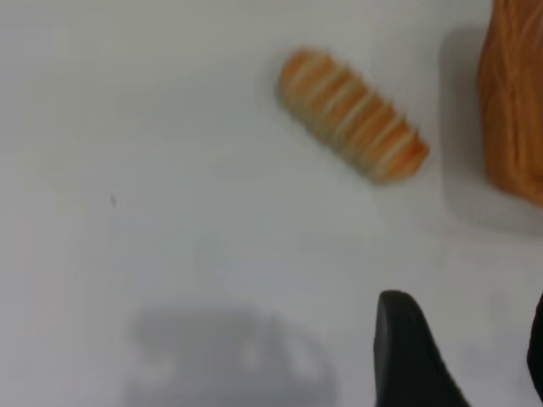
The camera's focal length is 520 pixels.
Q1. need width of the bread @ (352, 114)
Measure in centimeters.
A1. 6.2 cm

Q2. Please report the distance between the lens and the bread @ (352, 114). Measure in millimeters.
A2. 430 mm

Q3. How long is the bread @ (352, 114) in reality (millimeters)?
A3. 144 mm

